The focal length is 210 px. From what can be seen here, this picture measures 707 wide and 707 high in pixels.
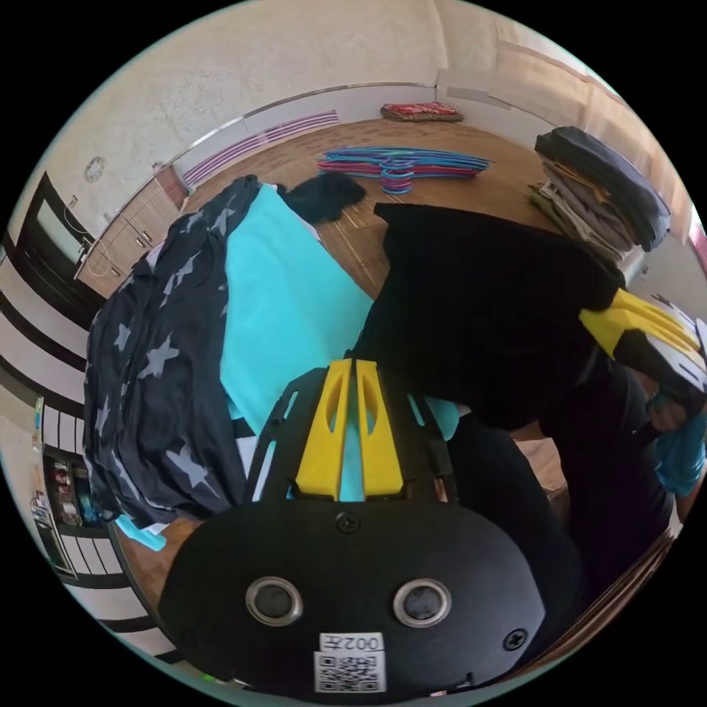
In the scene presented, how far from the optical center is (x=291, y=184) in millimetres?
531

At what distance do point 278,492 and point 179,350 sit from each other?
26.4cm

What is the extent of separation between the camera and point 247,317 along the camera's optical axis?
208 millimetres

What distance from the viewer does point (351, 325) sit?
260 mm

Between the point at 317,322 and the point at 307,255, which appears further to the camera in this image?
the point at 307,255

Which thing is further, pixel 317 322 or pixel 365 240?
pixel 365 240

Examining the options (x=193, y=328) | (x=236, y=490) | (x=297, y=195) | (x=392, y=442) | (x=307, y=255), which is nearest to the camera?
(x=392, y=442)

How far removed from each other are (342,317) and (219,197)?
0.386 meters

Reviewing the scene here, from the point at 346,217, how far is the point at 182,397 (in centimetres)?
43.6

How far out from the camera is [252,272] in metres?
0.236

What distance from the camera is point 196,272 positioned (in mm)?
266

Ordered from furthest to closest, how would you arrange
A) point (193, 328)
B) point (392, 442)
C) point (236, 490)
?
point (193, 328) > point (236, 490) > point (392, 442)

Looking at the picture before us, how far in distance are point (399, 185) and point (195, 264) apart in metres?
0.466

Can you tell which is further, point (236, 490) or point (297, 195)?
point (297, 195)

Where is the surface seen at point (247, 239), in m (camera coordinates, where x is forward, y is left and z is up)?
(0.256, 0.165, 0.180)

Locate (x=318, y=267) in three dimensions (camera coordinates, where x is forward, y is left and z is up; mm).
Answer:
(289, 58, 137)

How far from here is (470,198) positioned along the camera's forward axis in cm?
37.6

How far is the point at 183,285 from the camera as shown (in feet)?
0.886

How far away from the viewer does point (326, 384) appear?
0.338 feet

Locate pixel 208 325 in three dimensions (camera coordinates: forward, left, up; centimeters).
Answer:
(20.6, 17.5, 4.1)

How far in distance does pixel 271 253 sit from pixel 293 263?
34 millimetres

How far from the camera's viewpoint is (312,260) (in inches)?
11.41

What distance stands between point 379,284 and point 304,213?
249 mm
